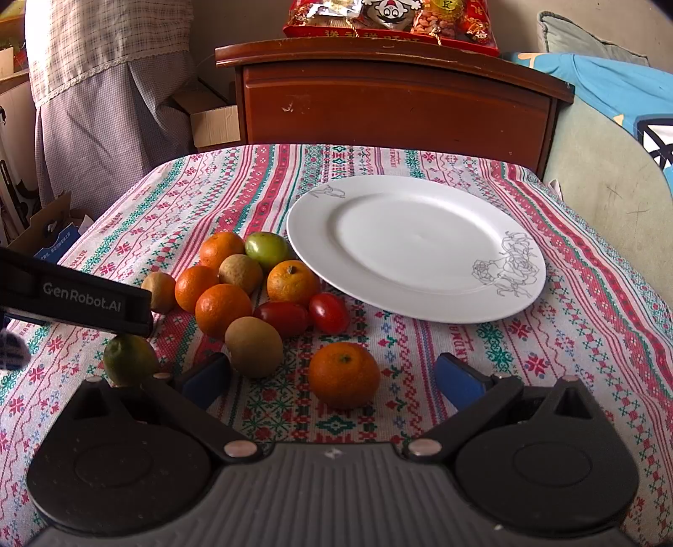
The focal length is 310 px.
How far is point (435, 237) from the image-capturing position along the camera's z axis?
0.242 meters

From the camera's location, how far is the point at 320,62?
0.322m

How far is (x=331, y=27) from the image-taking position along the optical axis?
17.35 inches

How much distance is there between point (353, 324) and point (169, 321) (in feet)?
0.371

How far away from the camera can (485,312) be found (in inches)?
6.42

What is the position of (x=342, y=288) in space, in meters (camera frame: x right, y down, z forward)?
(0.005, 0.003, 0.172)

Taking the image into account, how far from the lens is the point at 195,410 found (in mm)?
68

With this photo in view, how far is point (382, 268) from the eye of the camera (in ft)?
0.676

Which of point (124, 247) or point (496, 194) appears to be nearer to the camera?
point (124, 247)

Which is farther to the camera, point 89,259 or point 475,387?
point 89,259

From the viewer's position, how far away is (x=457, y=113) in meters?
0.347

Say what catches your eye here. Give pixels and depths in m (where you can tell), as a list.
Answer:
- white plate (421, 290): 0.187 m
- green fruit (267, 249): 0.201 m
- cushioned seat (610, 177)
- patterned tablecloth (568, 320): 0.175 m
- dark wooden cabinet (396, 105): 0.352 m

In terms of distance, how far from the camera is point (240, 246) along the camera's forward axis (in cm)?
20.8

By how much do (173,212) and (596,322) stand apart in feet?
1.299

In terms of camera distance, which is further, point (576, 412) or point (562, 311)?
point (562, 311)

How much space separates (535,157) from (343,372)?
0.444 meters

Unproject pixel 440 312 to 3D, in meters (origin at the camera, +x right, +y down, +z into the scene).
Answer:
(0.059, 0.016, 0.164)

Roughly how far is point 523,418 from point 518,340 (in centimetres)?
10.9
